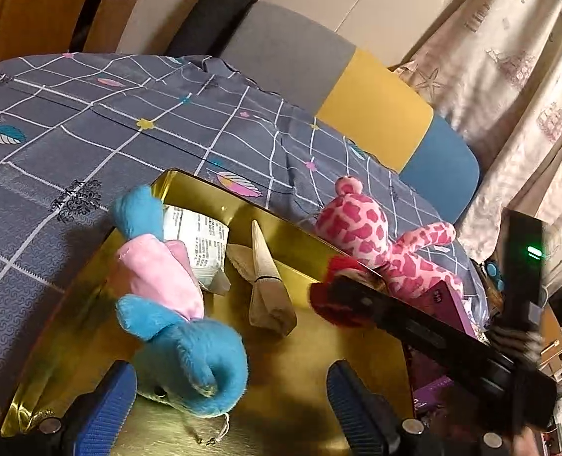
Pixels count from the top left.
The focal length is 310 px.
closer to camera (pixel (189, 209) vs the gold tray at pixel (288, 453)) ... The gold tray at pixel (288, 453).
the pink shirt depth from viewpoint ... 16.0 cm.
rolled beige cloth position in the image ... (266, 290)
white packet pixel ... (199, 240)
